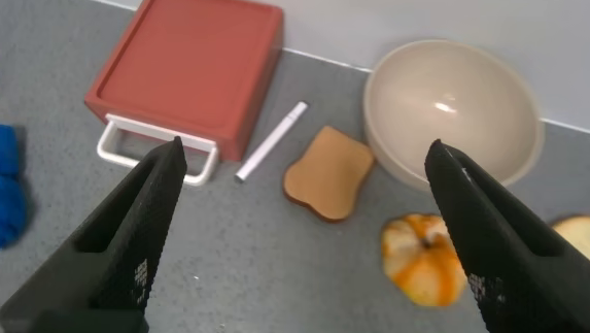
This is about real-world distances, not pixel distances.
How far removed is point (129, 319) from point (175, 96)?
375 millimetres

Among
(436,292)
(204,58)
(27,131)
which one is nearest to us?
(436,292)

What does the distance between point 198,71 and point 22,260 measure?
31.8 cm

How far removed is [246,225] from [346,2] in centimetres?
31.0

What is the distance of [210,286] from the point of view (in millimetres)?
392

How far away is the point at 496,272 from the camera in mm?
85

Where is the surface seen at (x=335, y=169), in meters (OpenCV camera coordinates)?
(0.051, 0.004, 0.432)

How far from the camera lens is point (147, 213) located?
0.089 meters

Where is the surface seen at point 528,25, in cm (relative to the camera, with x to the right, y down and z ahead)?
(26.6, -16.0, 38.9)

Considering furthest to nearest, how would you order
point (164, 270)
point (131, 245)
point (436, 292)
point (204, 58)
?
point (204, 58) → point (164, 270) → point (436, 292) → point (131, 245)

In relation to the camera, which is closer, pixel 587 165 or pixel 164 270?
pixel 164 270

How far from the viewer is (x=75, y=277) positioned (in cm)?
6.6

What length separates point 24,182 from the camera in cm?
42.8

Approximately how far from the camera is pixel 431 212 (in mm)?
437

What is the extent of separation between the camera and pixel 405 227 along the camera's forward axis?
1.338ft

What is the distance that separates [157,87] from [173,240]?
19.1 centimetres

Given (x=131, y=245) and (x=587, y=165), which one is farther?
(x=587, y=165)

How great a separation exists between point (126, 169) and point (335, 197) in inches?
11.05

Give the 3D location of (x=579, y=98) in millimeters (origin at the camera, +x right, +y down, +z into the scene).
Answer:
(377, -90, 456)

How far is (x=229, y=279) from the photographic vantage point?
0.396m

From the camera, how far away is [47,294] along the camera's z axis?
0.063m

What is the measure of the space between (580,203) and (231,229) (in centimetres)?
46.0

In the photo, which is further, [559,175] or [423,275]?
[559,175]
